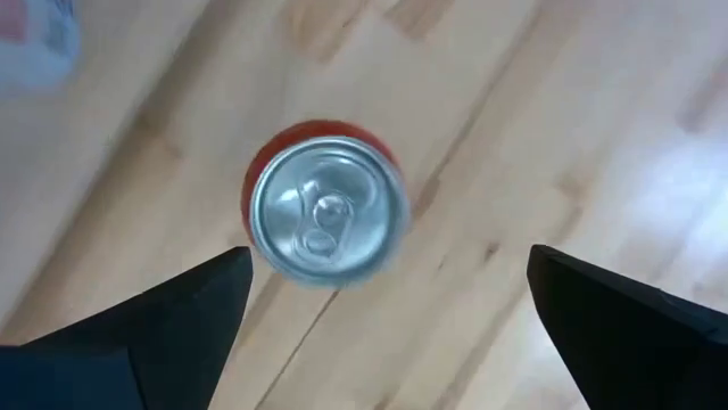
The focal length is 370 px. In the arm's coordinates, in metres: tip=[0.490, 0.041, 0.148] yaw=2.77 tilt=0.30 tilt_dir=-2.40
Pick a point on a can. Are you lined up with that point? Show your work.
Can: pixel (324, 204)
Where the gripper would land: (378, 250)
Offset right in the picture ≈ -0.020 m
Offset up in the picture ≈ 0.017 m
Picture right, in the arm's axes = (cos(yaw), sin(yaw)) = (cos(2.77), sin(2.77)) = (-0.932, 0.363)
Picture up, in the arm's axes = (-sin(yaw), cos(yaw)) = (-0.363, -0.932)
Move = offset right · picture right + offset up · picture up = -0.020 · (-0.932, 0.363) + 0.017 · (-0.363, -0.932) = (0.012, -0.023) m
New position = tip + move = (0.490, 0.041) + (0.012, -0.023) = (0.502, 0.018) m
Distance to move = √(0.012² + (-0.023)²) = 0.026 m
Lined up (within 0.02 m)? 0.026 ≥ 0.02, so no
